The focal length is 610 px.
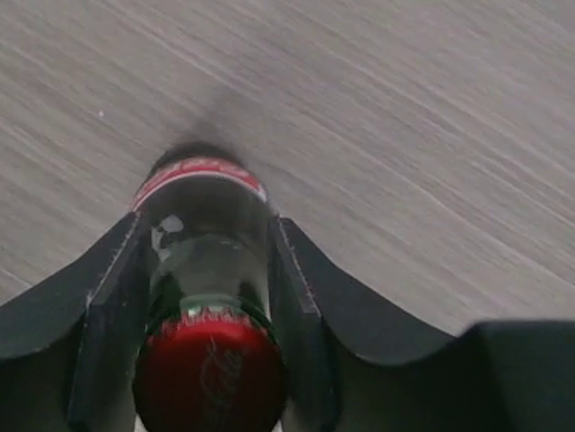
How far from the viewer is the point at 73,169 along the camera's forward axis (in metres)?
0.333

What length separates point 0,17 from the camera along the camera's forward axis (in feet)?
1.060

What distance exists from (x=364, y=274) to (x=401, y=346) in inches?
11.48

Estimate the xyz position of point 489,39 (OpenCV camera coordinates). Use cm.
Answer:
(12.2, -10.8, 37.4)

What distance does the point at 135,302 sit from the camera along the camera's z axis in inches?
4.73

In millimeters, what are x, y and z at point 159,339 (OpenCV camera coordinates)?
(-20, 19, 94)

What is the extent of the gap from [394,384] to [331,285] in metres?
0.048

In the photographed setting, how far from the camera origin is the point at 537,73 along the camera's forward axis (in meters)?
0.380

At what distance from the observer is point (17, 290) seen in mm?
329

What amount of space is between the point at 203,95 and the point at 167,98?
21mm

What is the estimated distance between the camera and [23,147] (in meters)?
0.328

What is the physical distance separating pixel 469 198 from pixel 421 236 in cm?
3.7

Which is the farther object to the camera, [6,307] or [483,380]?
[6,307]

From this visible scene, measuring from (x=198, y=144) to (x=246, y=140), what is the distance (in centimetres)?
2.8

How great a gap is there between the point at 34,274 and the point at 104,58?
0.129 meters

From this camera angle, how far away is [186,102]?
1.126ft

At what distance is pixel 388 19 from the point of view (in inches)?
14.30

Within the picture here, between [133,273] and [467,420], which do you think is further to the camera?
[133,273]

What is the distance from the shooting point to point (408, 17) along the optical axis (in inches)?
14.39

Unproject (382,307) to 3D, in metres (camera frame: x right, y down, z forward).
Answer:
(0.014, 0.013, 0.093)

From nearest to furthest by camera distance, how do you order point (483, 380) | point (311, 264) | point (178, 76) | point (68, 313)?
point (483, 380) → point (68, 313) → point (311, 264) → point (178, 76)

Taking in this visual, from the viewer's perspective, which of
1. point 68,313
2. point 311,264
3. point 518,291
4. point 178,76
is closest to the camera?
point 68,313
